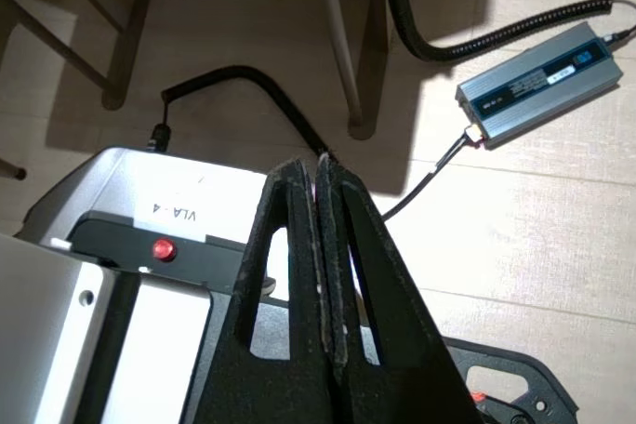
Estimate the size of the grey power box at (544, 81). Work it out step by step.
True size ≈ 22.5 cm
Edges: (470, 120), (608, 49)
Apparent size = √((608 − 470)² + (120 − 49)²) = 155 px
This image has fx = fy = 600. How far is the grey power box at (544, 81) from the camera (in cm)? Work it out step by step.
Distance = focal length × true size ÷ apparent size = 600 × 22.5 ÷ 155 = 87.1 cm
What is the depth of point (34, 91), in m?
1.197
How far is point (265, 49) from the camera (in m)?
1.097
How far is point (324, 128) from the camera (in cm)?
104.1
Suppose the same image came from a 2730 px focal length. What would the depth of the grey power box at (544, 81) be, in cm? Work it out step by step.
Distance = focal length × true size ÷ apparent size = 2730 × 22.5 ÷ 155 = 396.3 cm
